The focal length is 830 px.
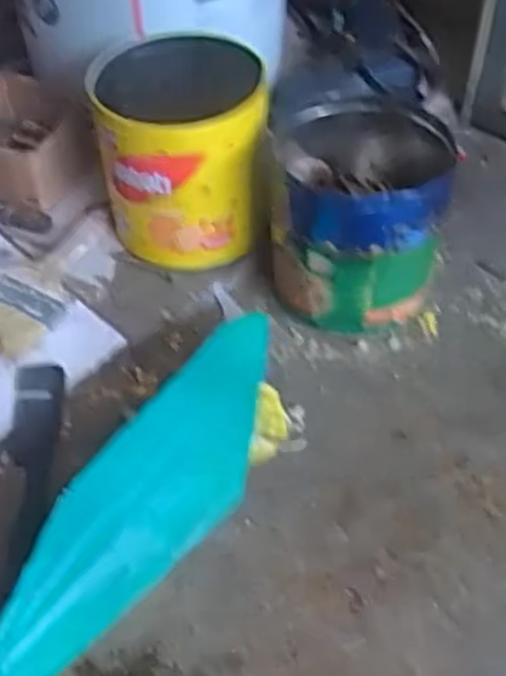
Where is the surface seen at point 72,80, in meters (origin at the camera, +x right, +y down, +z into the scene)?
(-0.178, -0.253, 0.816)

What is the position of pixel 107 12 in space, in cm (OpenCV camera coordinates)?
(-12.9, -28.7, 73.2)

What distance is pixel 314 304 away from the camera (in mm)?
721

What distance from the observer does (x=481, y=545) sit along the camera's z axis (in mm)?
605

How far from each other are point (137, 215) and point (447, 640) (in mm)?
430

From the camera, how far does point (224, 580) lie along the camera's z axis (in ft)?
1.924

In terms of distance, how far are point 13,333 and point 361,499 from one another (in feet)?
1.016

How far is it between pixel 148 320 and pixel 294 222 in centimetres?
16.3

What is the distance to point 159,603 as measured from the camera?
57.9 cm

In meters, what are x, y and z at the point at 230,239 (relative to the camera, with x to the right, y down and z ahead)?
(-0.020, -0.089, 0.749)

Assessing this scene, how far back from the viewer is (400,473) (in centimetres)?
64.5

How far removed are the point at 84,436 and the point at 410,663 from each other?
310 mm

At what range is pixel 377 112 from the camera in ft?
2.392

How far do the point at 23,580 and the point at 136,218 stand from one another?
0.341 m

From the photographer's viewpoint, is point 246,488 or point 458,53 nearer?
point 246,488

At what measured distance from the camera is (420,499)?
630 mm

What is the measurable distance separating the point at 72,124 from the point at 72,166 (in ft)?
0.169

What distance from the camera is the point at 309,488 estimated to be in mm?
631

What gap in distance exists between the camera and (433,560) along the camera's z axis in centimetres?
59.7
